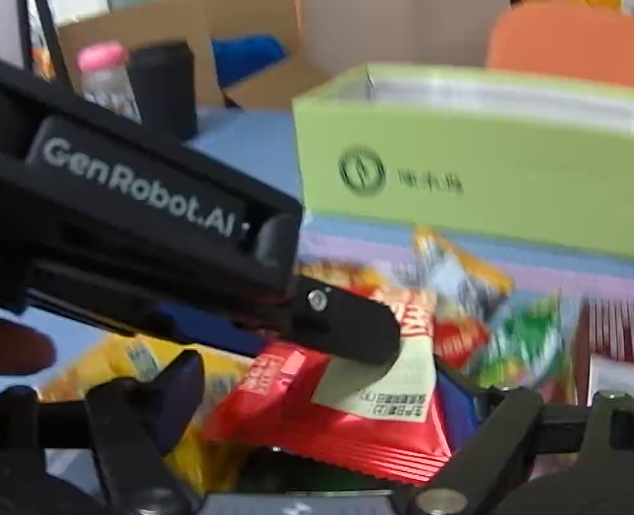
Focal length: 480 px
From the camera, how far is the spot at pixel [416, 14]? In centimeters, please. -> 84.0 centimetres.
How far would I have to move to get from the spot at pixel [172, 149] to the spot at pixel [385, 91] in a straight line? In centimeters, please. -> 43.3 centimetres.
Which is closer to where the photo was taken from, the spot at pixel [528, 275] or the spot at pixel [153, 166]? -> The spot at pixel [153, 166].
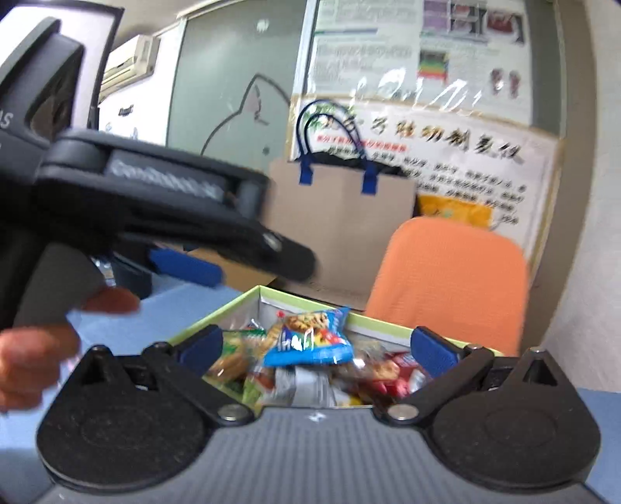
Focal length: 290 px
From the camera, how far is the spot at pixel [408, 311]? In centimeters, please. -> 61.5 centimetres.
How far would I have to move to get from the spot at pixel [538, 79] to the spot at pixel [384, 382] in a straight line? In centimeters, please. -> 101.7 centimetres.
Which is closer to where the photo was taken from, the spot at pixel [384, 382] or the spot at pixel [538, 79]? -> The spot at pixel [384, 382].
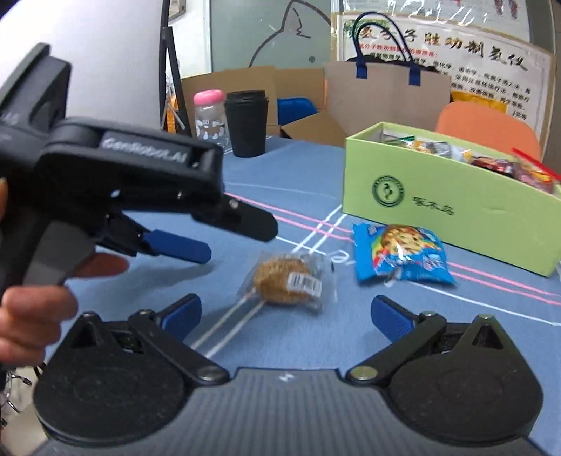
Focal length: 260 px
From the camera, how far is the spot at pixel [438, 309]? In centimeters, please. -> 18.1 centimetres.
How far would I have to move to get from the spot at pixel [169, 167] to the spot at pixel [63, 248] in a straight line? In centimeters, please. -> 8.1 centimetres.
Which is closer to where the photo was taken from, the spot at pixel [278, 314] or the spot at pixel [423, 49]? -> The spot at pixel [278, 314].
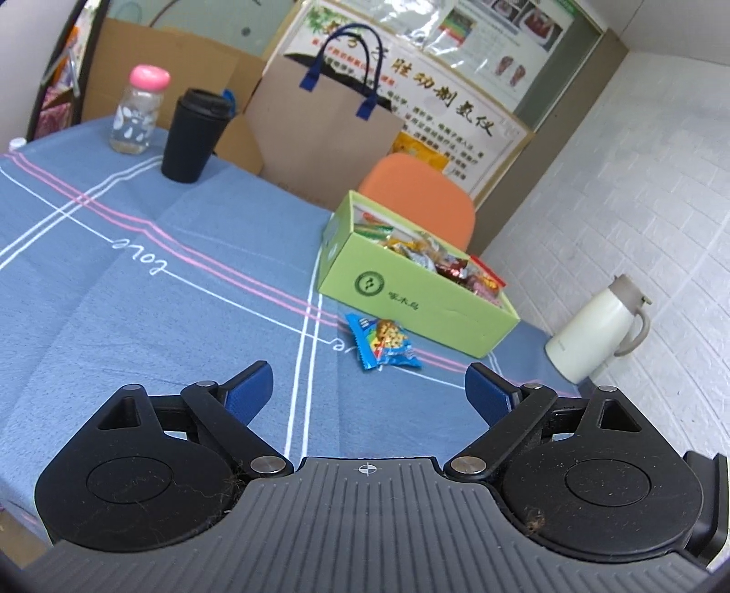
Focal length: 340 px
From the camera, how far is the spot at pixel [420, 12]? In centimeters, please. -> 86.8 centimetres.
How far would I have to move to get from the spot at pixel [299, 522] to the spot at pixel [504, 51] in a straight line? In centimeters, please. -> 134.2 centimetres.
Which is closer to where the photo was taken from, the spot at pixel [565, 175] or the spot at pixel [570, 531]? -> The spot at pixel [570, 531].
